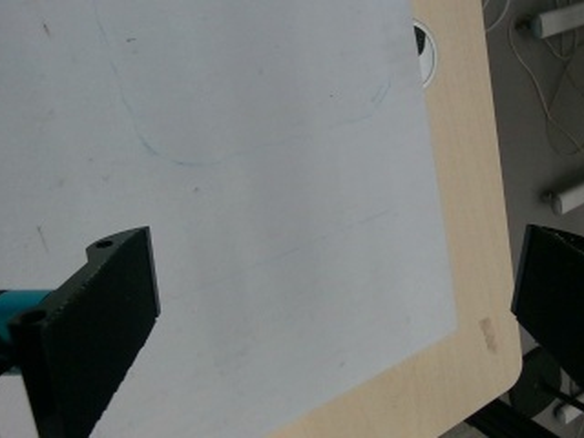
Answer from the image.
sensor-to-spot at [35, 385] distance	6.1 centimetres
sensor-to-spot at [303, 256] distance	27.4 centimetres
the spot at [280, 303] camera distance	27.2 centimetres
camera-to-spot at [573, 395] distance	161.6 centimetres
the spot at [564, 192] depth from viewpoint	136.6 centimetres
